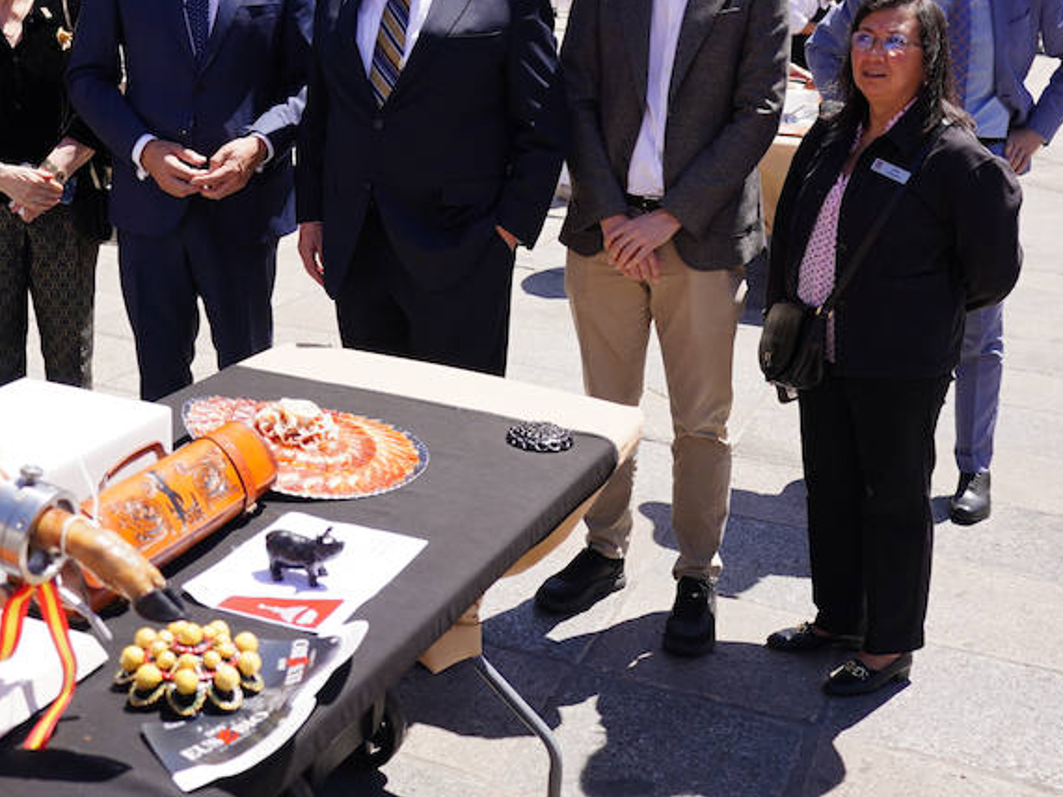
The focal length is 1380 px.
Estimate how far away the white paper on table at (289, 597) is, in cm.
208.8
